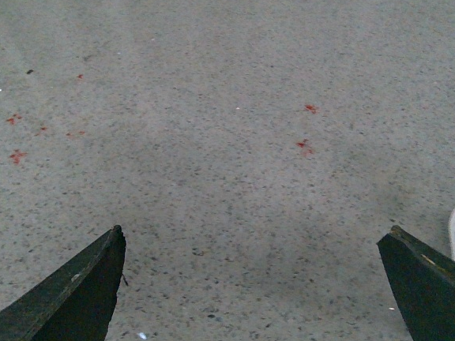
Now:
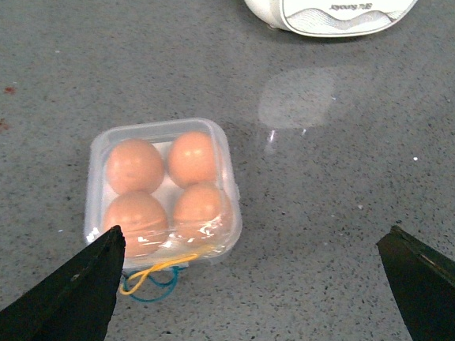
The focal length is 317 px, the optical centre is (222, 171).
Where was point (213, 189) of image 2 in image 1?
out of view
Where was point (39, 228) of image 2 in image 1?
[365, 296]
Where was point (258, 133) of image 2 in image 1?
out of view
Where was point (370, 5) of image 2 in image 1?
out of view
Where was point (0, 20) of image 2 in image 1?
[292, 32]
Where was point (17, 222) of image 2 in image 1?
[336, 276]
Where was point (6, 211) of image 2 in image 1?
[321, 256]
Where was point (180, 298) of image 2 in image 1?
out of view
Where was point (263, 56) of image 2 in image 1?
out of view
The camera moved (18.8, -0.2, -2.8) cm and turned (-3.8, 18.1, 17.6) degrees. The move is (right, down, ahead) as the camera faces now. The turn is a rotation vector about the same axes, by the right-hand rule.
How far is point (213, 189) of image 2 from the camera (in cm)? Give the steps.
Same point in image 1: out of view, so can't triangulate
Depth by eye ~ 21.0 cm
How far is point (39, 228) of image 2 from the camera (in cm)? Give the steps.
Same point in image 1: (365, 296)
Lens distortion: small
Corrected for the turn = (365, 296) rotated by (3.8, -18.1, -17.6) degrees = (280, 233)
Parallax in x = 280 - 39 = 241 px
Pixels from centre = 280 - 222 = 58 px
Depth = (focal length * move right - pixels from centre * move ahead) / parallax = (317 * 18.8 - 58 * (-2.8)) / 241 = (5959.6 - (-162.4)) / 241 = 6122 / 241 = 25.4 cm
